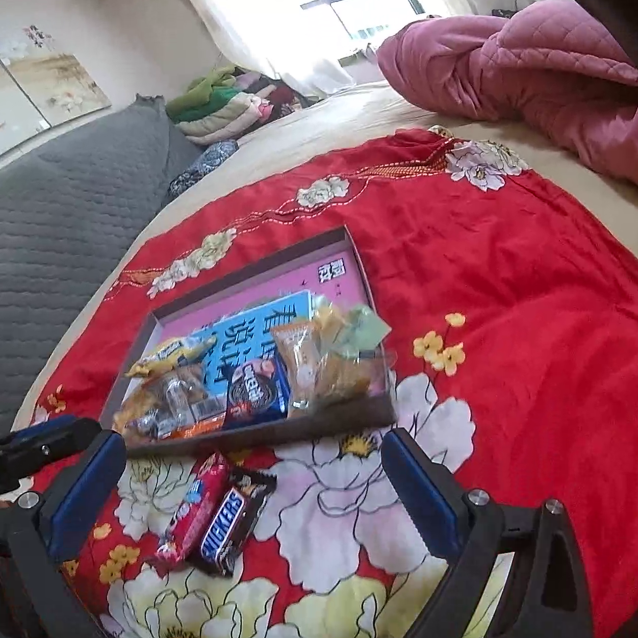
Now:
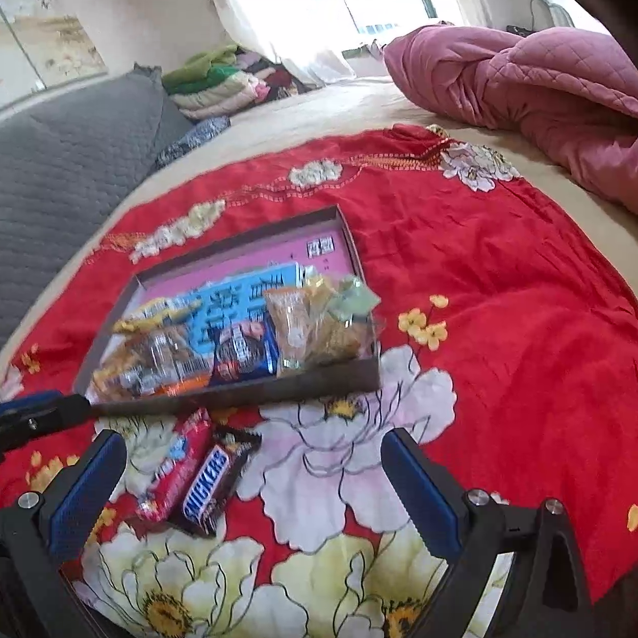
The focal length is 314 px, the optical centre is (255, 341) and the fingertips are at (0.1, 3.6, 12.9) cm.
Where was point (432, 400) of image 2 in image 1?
[449, 432]
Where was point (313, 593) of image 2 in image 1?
[325, 633]
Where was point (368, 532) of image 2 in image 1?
[381, 573]
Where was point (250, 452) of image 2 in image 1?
[266, 494]
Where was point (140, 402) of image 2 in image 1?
[158, 445]
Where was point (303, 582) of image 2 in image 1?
[315, 623]
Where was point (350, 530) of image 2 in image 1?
[363, 572]
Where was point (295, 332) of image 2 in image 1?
[304, 371]
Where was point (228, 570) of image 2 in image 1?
[244, 609]
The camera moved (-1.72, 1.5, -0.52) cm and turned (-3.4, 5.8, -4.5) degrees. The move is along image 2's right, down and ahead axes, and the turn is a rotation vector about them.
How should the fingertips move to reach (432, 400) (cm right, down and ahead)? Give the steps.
In image 1: (449, 432)
Lens distortion: too large to triangulate
Estimated depth ≈ 17.0 cm
Right of the camera ≈ 10.9 cm
Down from the camera ≈ 3.7 cm
From the fingertips = (right, down, depth) - fingertips = (10.9, 3.7, 17.0) - (0.1, 3.6, 12.9) = (10.8, 0.1, 4.1) cm
Is that point where the fingertips would close? no
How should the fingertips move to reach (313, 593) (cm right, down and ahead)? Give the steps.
In image 1: (325, 633)
Lens distortion: noticeable, but triangulation still works here
Corrected for the turn = (325, 633) rotated by (3.4, -5.8, 4.5) degrees = (269, 600)
Parallax in x = 269 - 313 = -44 px
Pixels from centre = 269 - 255 = 14 px
Depth = (focal length × move right - pixels from centre × move ahead) / parallax = (314 × (-1.72) - 14 × (-0.52)) / (-44) = (-540.08 - (-7.28)) / (-44) = -532.8 / (-44) = 12.1 cm
Right of the camera ≈ 3.0 cm
Down from the camera ≈ 13.0 cm
From the fingertips = (right, down, depth) - fingertips = (3.0, 13.0, 12.1) - (0.1, 3.6, 12.9) = (2.9, 9.4, -0.8) cm
Is that point where the fingertips would close? no
